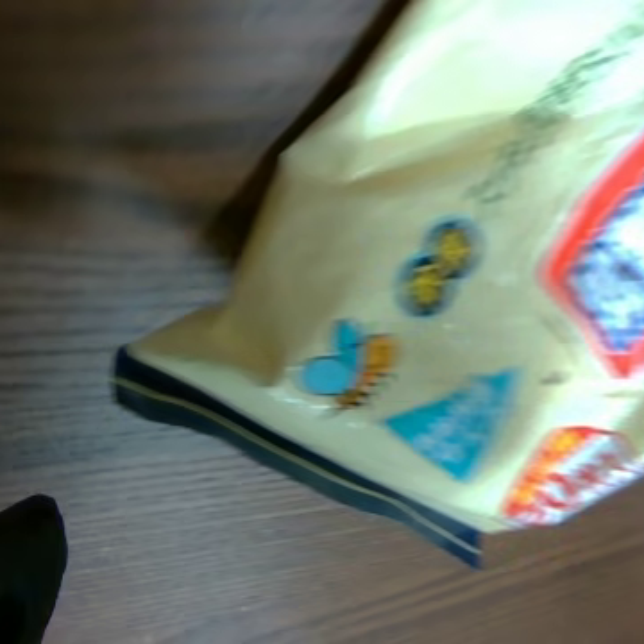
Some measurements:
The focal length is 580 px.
Q1. In which direction and by how much should the end effector translate sideways to align with the packet? No need to be exact. Write numbers in words.
A1. right five centimetres

Q2. How far does the hand need to go straight ahead to be even with the packet? No need to be exact. Write numbers in words.
A2. four centimetres

Q3. vertical distance from gripper axis to the packet (gripper frame)? No need to be exact. Write numbers in words.
A3. up four centimetres

